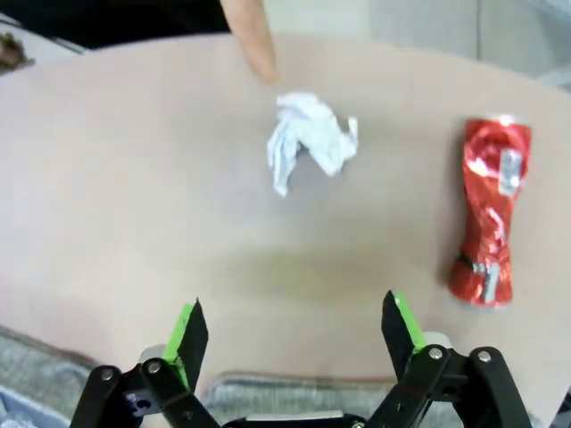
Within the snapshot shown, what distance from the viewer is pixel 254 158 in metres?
0.222

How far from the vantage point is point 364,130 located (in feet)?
0.701

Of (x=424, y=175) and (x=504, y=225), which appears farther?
(x=424, y=175)

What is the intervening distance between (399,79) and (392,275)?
14.0 cm

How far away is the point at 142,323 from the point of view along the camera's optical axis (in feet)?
0.804

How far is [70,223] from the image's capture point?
23.9cm

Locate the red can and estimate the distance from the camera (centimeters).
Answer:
(488, 209), 17.6 centimeters

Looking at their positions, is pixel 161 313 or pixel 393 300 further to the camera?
pixel 161 313

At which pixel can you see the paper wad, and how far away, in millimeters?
[310,138], 206 millimeters

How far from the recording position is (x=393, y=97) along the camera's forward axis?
208mm

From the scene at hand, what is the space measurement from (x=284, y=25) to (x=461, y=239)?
1049 mm

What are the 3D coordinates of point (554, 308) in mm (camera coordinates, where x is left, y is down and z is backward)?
(-252, 80, -219)

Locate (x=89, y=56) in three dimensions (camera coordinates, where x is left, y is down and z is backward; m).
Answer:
(0.165, -0.142, -0.219)

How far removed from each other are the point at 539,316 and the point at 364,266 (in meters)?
0.182

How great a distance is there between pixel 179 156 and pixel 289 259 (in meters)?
0.109

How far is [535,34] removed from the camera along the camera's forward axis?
891 mm

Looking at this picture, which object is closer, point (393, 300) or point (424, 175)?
point (393, 300)

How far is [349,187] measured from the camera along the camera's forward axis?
0.721ft

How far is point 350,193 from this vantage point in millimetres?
220
